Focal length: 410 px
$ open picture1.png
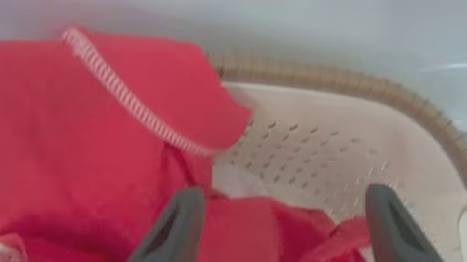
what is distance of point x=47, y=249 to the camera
19.6 cm
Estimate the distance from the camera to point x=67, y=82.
19.2 cm
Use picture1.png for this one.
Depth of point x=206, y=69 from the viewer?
19.8 cm
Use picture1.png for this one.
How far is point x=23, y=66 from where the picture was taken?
18.8 cm
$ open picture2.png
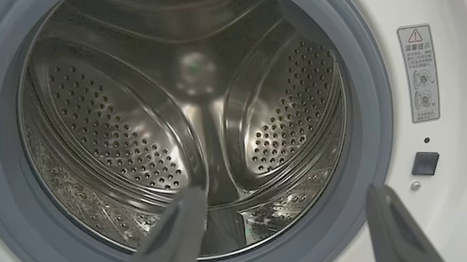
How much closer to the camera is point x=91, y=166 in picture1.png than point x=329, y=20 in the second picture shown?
9.1 cm
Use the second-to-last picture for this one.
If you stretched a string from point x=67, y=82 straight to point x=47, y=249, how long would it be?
7.7 cm
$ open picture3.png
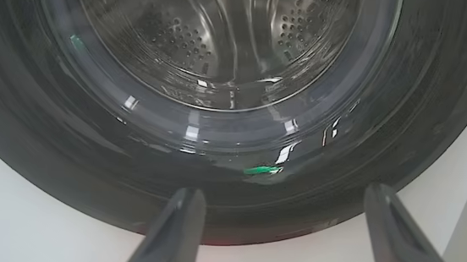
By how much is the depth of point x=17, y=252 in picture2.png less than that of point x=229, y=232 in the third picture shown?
8.8 cm
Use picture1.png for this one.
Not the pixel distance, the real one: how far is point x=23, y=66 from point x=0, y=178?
5.0 cm
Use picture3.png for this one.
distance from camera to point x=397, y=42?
37.6 cm
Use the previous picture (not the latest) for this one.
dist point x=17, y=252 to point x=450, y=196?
36.4 cm
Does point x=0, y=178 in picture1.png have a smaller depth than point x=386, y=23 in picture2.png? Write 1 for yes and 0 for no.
1
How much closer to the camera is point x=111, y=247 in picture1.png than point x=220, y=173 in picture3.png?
22.3 cm
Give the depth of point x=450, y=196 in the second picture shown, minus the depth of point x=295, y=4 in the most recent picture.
-5.6 cm
